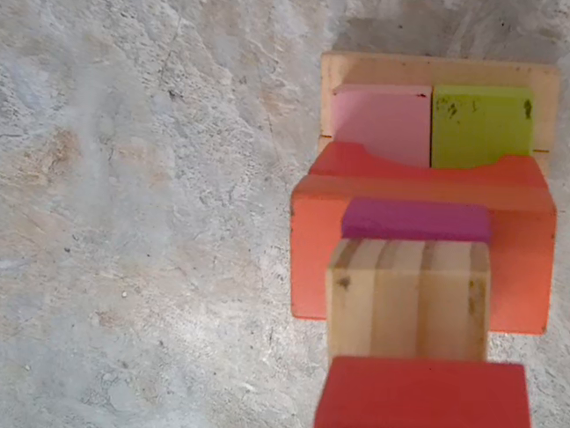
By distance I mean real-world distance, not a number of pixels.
Between point column 110, row 50 and point column 310, row 24, the distance is 7.0 cm.
As far as I can tell, point column 538, row 243 is 12.3 cm from the camera.
Of point column 90, row 51 and point column 454, row 343, nearest the camera position is point column 454, row 343.
From where the picture was taken, point column 562, row 239 is about 19.4 cm away.
In this image, the depth of point column 110, row 50 is roughly 21.9 cm.
Point column 289, row 414 lies at roughly 24.6 cm from the camera.
The 3D distance between point column 538, row 243 and point column 562, row 239 comes to 8.3 cm.
The camera depth at point column 310, row 24 is 19.7 cm.
